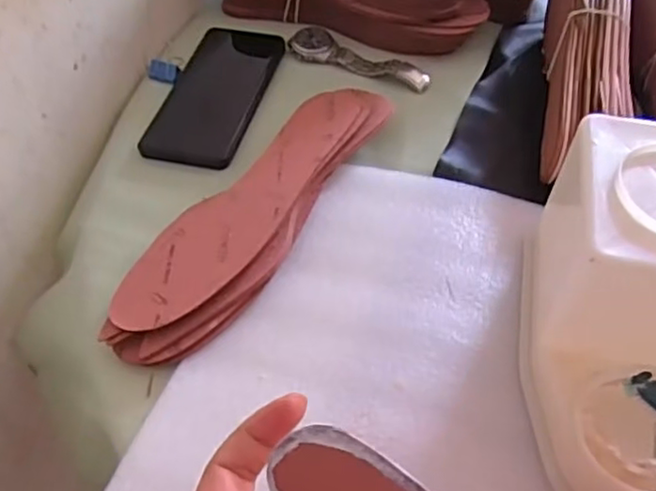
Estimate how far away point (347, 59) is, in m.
0.583
